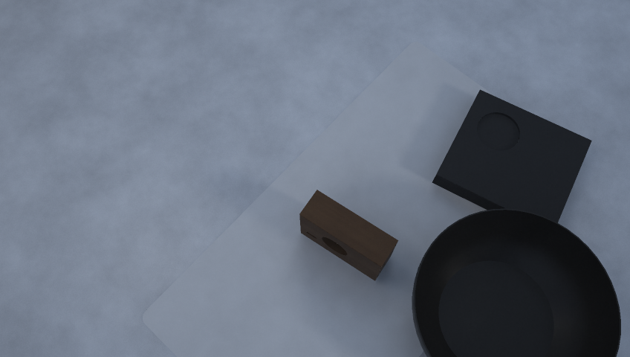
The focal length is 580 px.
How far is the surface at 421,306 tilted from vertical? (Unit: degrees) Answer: 38
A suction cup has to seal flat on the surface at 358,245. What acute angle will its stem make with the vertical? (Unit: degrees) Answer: 1
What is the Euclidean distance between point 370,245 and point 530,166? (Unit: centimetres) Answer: 20
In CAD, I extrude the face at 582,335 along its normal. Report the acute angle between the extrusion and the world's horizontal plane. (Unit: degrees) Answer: 39
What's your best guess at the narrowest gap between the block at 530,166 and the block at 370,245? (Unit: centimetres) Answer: 10
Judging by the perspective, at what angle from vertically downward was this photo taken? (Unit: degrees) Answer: 22
